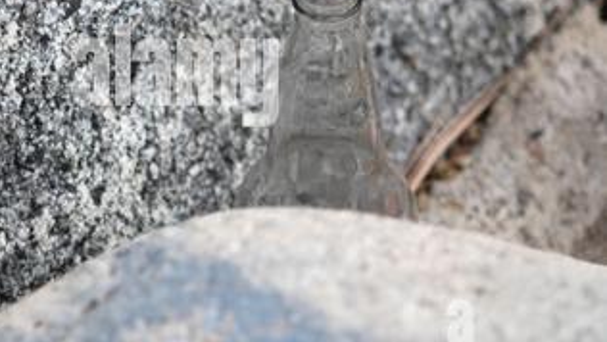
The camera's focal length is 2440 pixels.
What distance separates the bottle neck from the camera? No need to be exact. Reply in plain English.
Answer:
I'd estimate 962 mm.
